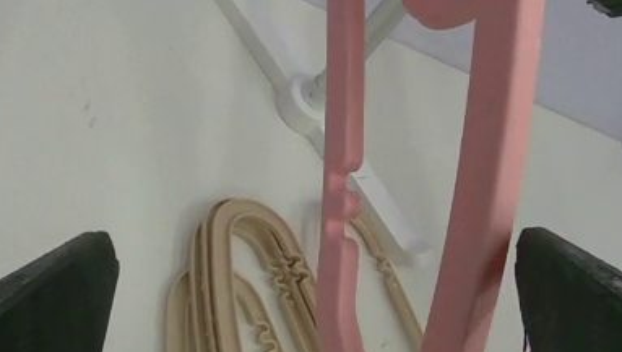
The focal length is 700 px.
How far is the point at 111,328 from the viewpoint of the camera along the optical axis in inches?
18.43

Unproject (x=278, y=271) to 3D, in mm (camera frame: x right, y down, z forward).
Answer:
(-25, 75, 555)

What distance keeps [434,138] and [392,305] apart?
0.237 meters

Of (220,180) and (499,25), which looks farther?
(220,180)

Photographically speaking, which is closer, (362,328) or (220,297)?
(220,297)

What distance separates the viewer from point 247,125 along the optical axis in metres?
0.633

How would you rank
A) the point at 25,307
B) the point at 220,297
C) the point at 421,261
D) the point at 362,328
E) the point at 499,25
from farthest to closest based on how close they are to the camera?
the point at 421,261 → the point at 362,328 → the point at 220,297 → the point at 499,25 → the point at 25,307

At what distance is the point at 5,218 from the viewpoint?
467 millimetres

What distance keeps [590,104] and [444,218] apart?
1.267 feet

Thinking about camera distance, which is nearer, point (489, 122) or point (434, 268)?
point (489, 122)

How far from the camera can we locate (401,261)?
0.633 meters

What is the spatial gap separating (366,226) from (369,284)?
5.4 centimetres

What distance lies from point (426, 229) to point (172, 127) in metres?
0.268

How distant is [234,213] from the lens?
549 mm

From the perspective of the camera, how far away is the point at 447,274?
6.39 inches

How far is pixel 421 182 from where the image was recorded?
0.724 m

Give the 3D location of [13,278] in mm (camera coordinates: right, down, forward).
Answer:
(-49, 17, 117)

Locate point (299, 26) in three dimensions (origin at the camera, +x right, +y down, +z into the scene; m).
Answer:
(-0.012, -0.159, 0.746)

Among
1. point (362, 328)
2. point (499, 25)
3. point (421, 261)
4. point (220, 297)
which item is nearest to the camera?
point (499, 25)

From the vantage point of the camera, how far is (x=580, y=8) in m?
0.826

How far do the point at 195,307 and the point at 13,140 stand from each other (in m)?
0.175

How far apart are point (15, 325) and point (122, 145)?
45.9 cm

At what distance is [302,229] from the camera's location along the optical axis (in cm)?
60.0
